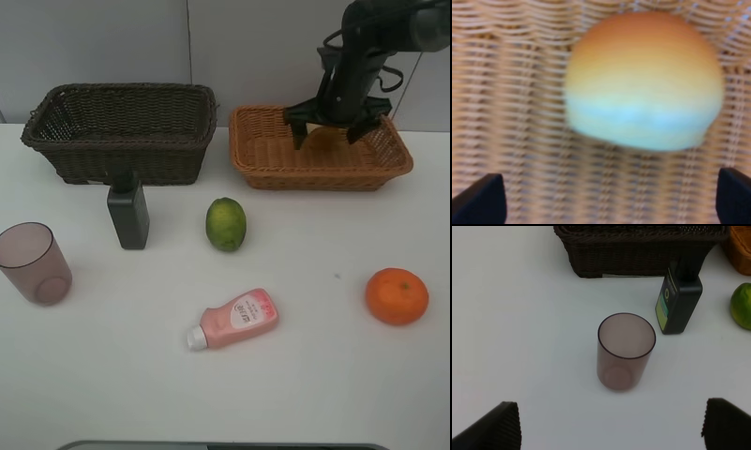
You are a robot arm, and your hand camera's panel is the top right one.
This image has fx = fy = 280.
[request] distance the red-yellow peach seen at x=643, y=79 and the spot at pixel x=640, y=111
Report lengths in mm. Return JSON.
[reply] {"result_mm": 13}
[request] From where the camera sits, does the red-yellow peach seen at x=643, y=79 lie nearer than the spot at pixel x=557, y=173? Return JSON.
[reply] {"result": true}
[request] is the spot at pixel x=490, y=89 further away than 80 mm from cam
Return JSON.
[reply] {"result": true}
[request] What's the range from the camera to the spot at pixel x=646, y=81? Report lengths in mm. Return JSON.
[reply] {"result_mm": 114}
